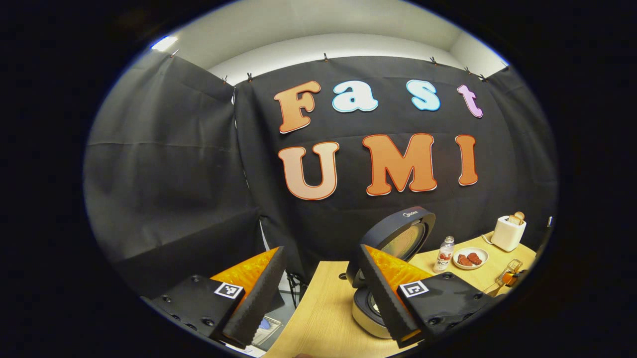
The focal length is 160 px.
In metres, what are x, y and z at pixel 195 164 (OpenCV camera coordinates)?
(-0.536, -0.081, 0.530)

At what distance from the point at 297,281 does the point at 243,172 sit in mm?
990

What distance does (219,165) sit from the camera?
68.2 centimetres

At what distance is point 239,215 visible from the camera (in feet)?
2.438

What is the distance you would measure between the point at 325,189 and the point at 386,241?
0.549 m

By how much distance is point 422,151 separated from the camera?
61.3 cm

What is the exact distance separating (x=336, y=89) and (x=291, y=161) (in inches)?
19.49

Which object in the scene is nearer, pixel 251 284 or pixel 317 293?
pixel 251 284

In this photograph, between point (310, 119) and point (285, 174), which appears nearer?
point (310, 119)

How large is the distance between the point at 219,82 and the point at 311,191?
965mm

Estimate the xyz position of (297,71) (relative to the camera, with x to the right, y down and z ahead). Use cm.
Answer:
(-13.3, -74.3, 72.9)

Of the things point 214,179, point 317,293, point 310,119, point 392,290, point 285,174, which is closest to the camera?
point 392,290

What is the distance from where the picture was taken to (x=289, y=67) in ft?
2.417

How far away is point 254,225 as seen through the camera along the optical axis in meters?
0.846

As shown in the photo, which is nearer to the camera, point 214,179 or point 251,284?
point 251,284

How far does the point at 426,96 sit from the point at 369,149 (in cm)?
49.3

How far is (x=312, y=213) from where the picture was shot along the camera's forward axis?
2.726ft

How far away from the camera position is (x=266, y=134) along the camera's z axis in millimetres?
833

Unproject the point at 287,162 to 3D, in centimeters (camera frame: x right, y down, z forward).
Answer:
(-16.7, -10.7, 81.0)

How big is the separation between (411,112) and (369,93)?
9.26 inches

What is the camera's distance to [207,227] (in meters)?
0.525

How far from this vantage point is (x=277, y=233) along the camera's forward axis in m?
0.920

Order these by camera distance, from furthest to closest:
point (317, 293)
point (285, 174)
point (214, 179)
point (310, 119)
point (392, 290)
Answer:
1. point (285, 174)
2. point (310, 119)
3. point (214, 179)
4. point (317, 293)
5. point (392, 290)
